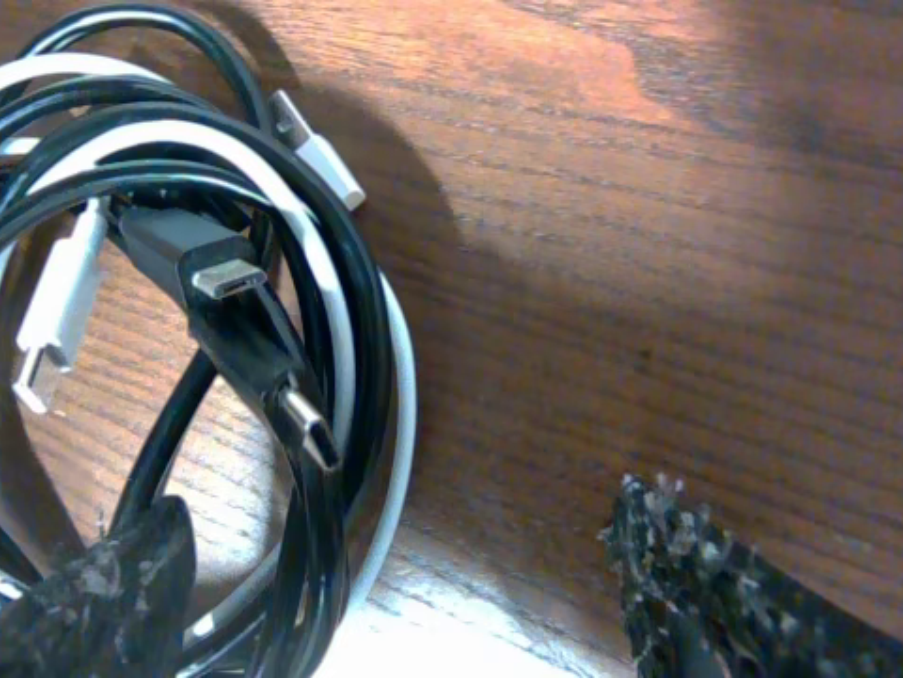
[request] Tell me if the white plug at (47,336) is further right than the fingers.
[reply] No
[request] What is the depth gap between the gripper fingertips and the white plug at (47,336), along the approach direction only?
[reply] 2.9 cm
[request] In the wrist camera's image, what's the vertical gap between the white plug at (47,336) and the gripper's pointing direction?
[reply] 2.5 cm up
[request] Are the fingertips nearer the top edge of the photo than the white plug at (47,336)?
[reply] No
